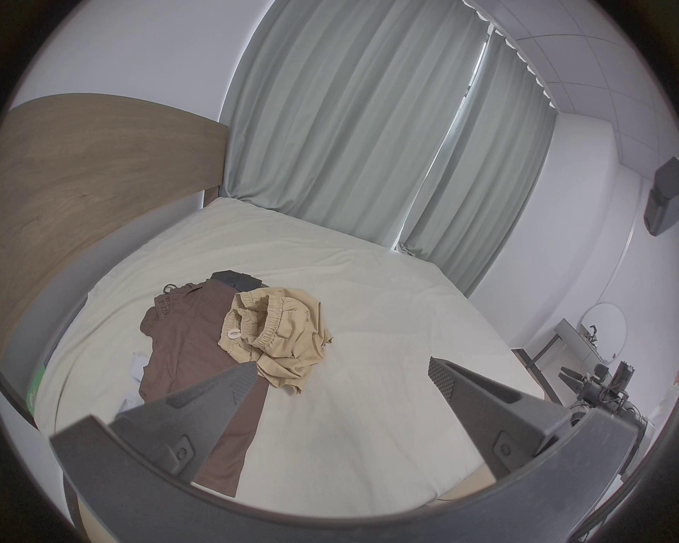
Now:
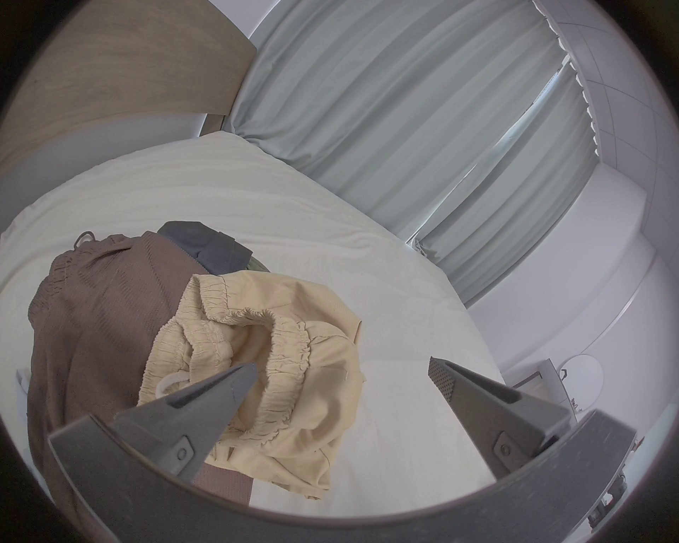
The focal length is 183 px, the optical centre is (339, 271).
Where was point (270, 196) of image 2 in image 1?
[267, 243]
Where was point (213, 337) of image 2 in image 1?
[248, 314]
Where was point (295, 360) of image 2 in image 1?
[277, 308]
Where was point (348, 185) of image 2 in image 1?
[329, 214]
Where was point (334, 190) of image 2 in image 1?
[319, 222]
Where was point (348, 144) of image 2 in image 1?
[319, 183]
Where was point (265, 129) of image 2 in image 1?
[252, 188]
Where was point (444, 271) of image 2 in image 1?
[435, 264]
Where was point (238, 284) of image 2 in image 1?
[256, 294]
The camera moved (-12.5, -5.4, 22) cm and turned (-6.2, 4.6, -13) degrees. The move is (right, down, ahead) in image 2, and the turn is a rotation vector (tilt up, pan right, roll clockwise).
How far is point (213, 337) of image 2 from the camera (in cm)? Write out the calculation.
In image 1: (248, 314)
Lens distortion: too large to triangulate
Depth ≈ 13.9 cm
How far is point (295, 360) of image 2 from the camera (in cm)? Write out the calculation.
In image 1: (277, 308)
Lens distortion: small
Corrected for the turn = (277, 308) rotated by (6.2, -4.6, 13) degrees = (256, 272)
Disparity in y = 272 − 360 = -88 px
Pixels from centre = 272 − 271 = 1 px
Depth = (focal length × move down − pixels from centre × move ahead) ÷ disparity = (183 × (-5.4) − 1 × 22) ÷ (-88) = (-988.2 − 22) ÷ (-88) = -1010.2 ÷ (-88) = 11.5 cm
